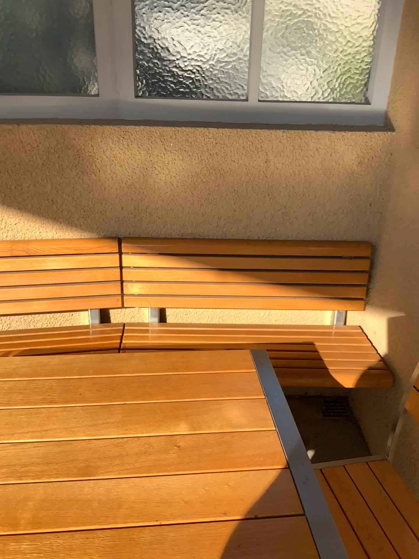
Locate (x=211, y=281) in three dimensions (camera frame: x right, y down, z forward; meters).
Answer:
(0.01, 0.02, 2.02)

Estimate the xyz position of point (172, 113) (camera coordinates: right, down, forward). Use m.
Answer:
(-0.16, -0.68, 1.93)

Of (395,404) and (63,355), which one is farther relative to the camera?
(395,404)

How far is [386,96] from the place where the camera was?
1.87 m

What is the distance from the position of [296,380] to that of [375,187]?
0.86 m

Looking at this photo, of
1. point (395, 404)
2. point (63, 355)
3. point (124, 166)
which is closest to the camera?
point (63, 355)

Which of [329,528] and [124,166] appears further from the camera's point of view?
[124,166]

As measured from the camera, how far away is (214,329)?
2.03m

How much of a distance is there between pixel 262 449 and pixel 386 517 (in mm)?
464

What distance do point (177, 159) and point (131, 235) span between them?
0.38 m

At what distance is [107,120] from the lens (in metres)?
1.89

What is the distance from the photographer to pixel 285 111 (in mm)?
1953

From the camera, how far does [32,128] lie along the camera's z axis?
178cm

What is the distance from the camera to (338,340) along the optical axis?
2.01 metres

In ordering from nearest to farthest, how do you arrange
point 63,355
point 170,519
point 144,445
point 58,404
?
point 170,519 → point 144,445 → point 58,404 → point 63,355

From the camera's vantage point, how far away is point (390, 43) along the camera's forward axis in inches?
72.4

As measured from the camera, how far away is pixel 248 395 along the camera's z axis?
1.19m

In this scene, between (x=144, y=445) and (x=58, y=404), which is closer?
(x=144, y=445)

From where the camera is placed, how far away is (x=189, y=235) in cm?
201

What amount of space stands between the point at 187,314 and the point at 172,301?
97 millimetres

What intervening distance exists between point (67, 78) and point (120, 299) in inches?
36.6

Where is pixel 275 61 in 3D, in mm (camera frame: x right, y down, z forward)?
(264, -884, 1905)

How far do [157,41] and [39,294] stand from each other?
1.14 meters
